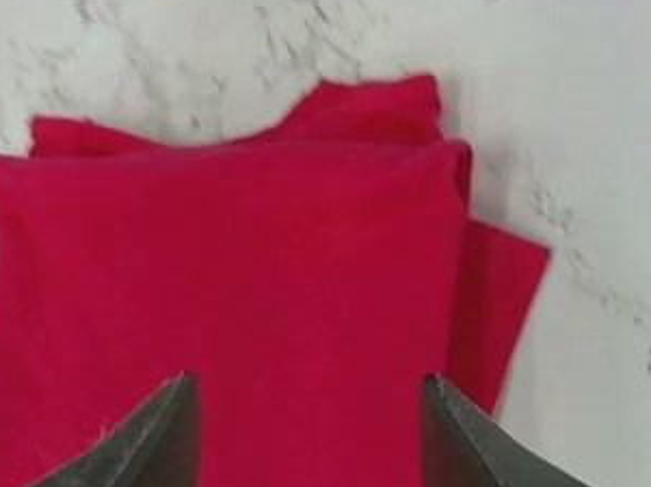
Work out how far point <429, 169> is from the camera's viewpoint.
32cm.

Need depth of point <27, 299> from the camera.
It's roughly 38cm from the lens.

which is deeper point <509, 351> or point <435, 7>
Point <435, 7> is further away.

depth of point <626, 386>
I'd say 30cm.

How far from the camera would you say point <120, 405> is?
The camera is 36cm from point <120, 405>.

